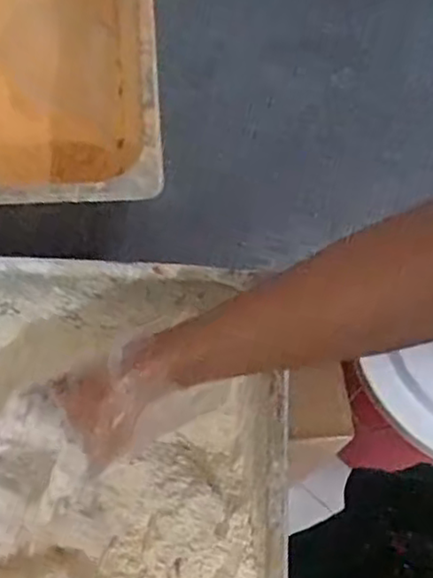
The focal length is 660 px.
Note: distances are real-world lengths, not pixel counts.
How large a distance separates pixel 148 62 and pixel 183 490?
380mm

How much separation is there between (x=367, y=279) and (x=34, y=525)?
301mm

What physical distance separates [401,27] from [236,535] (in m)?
0.720

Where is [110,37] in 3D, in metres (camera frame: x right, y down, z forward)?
(-0.128, -0.278, 0.826)

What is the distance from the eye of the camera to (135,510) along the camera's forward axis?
525 millimetres

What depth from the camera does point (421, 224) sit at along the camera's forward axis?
0.436m

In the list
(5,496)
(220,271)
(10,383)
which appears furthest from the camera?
(10,383)

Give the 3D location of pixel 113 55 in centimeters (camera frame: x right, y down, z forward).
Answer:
(-12.3, -25.7, 81.8)

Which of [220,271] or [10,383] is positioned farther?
[10,383]

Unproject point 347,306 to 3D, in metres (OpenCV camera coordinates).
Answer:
(0.081, 0.016, 0.443)

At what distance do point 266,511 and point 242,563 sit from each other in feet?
0.156

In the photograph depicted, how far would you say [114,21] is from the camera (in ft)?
2.715

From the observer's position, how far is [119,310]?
1.876 ft

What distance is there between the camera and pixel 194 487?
503 millimetres

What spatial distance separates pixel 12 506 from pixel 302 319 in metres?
0.255

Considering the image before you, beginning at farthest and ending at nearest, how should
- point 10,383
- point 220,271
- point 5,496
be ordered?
1. point 10,383
2. point 220,271
3. point 5,496

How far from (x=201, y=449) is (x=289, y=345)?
17.2 cm

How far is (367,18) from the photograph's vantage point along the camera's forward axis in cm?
95.9

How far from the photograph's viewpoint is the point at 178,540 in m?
0.479

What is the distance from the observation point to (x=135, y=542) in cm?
50.8

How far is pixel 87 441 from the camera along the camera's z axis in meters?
0.412
